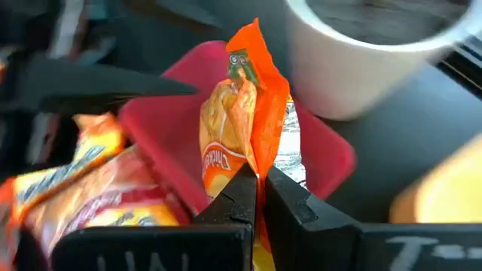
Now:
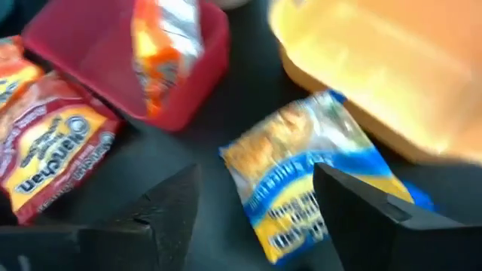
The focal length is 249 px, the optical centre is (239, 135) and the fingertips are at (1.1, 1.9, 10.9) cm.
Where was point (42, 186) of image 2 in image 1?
out of view
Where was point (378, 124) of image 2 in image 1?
out of view
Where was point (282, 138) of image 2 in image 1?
out of view
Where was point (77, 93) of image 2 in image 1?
[155, 181]
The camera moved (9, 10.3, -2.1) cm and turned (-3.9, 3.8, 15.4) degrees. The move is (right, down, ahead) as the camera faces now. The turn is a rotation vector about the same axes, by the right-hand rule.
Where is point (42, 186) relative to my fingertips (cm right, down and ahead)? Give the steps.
In image 1: out of view, so can't triangulate
Estimated depth: about 24.4 cm
Right of the camera: about -19.6 cm
Down from the camera: about 5.1 cm
From the fingertips = (right, down, depth) - fingertips = (-19.6, 5.1, 24.4) - (1.1, 1.9, 10.9) = (-20.7, 3.2, 13.5) cm
Between the fingers? no
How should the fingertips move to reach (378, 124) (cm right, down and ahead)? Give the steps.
In image 1: out of view, so can't triangulate
Estimated depth: about 21.2 cm
Right of the camera: about 12.0 cm
Down from the camera: about -0.9 cm
From the fingertips = (right, down, depth) - fingertips = (12.0, -0.9, 21.2) - (1.1, 1.9, 10.9) = (10.9, -2.8, 10.3) cm
Between the fingers? no
